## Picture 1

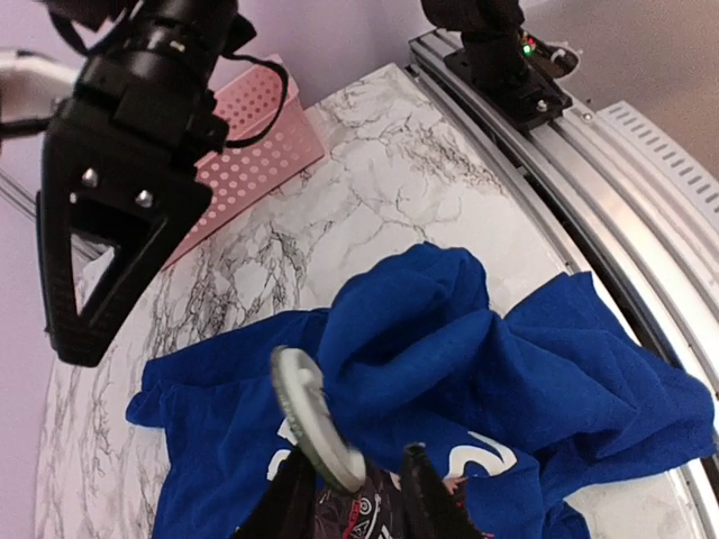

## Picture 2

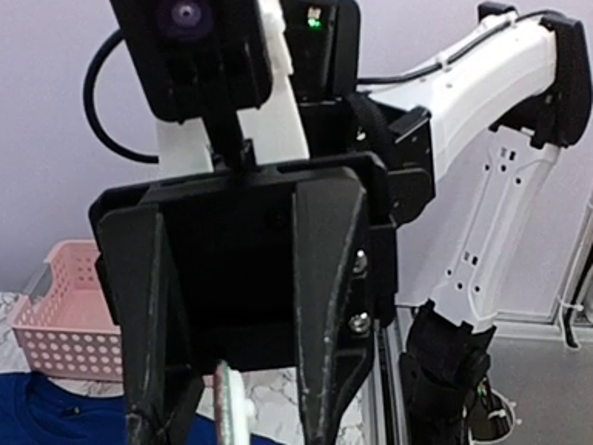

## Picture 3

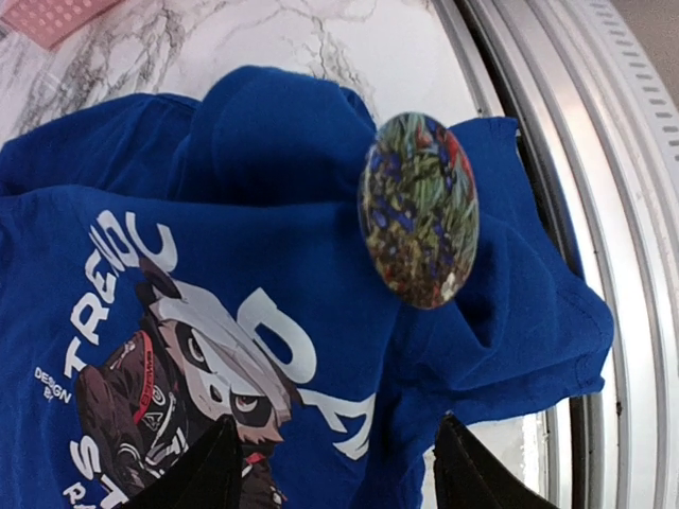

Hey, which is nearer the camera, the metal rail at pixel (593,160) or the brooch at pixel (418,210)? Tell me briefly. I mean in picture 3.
The closer one is the brooch.
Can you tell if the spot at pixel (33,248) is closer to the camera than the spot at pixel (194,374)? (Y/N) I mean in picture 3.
N
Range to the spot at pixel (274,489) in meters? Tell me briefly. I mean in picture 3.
I'd say 0.128 metres.
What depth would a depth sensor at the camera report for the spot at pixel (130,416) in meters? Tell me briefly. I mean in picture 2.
0.104 metres from the camera.
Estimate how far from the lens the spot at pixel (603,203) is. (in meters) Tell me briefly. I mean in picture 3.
It's 0.163 metres away.
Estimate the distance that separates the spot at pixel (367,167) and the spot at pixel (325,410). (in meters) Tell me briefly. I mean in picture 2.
It's about 0.090 metres.
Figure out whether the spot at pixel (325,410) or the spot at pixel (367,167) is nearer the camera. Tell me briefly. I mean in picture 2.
That would be the spot at pixel (325,410).
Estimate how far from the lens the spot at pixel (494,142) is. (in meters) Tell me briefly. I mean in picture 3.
Maybe 0.156 metres.
